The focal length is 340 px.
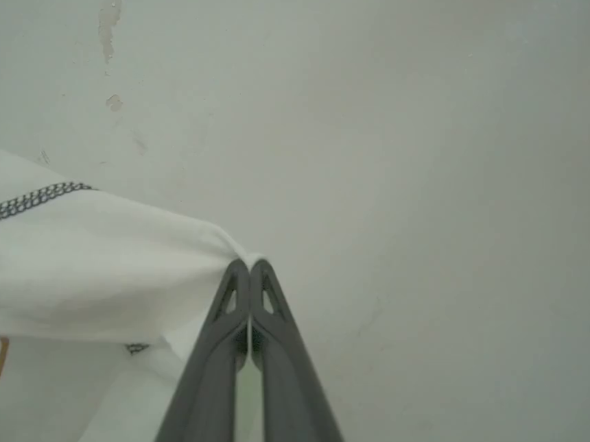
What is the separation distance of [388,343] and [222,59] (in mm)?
310

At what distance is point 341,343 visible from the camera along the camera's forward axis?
0.347 meters

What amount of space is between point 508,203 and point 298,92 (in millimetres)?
217

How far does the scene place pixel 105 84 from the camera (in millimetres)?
301

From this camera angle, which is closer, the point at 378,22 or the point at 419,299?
the point at 378,22

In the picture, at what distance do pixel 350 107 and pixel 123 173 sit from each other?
8.87 inches

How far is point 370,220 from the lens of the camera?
13.40 inches

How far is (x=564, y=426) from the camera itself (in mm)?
373

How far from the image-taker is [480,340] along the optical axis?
35.5 centimetres

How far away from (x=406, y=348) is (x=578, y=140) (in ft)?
0.753

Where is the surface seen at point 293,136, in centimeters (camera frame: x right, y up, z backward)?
(-0.2, 8.0, -32.4)

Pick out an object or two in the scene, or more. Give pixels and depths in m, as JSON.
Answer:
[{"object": "pale wall", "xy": [466, 152], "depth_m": 0.329}]

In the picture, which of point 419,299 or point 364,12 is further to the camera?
point 419,299

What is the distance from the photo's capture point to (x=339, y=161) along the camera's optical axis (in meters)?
0.334

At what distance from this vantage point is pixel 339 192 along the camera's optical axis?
33.7cm

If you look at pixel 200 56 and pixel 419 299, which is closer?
pixel 200 56

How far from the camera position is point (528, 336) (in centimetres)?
35.7

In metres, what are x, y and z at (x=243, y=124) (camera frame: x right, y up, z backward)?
(-0.049, 0.090, -0.316)
